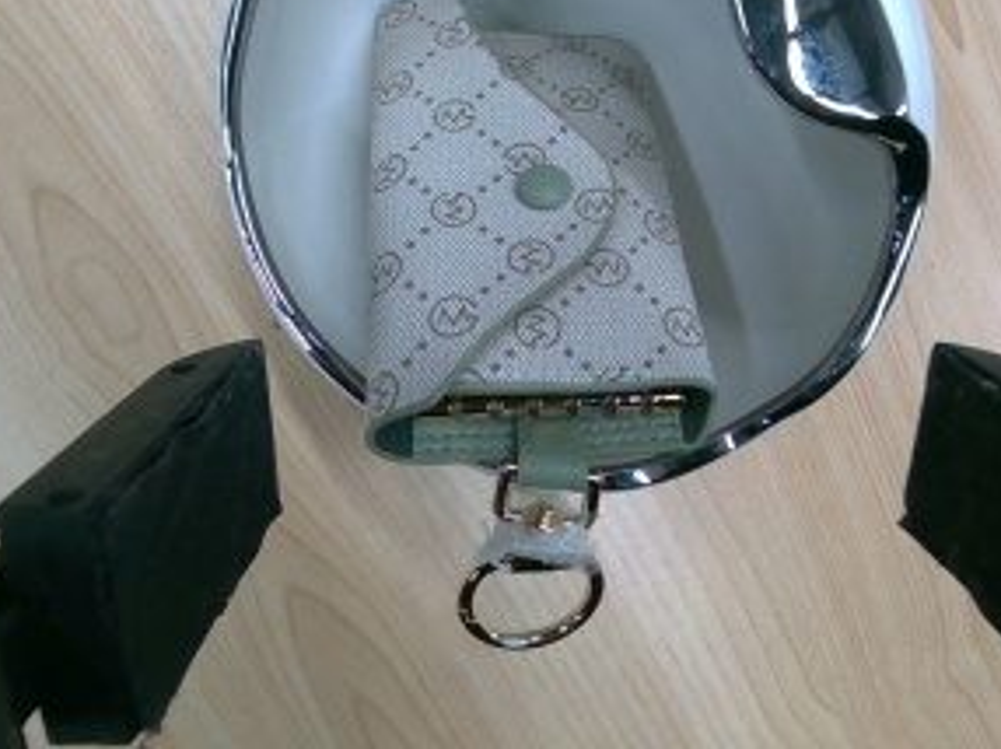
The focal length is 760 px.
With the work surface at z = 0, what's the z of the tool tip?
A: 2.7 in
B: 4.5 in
B
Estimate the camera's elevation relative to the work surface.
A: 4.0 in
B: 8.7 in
B
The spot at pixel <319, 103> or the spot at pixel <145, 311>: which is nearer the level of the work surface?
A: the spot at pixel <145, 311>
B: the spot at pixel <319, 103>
A
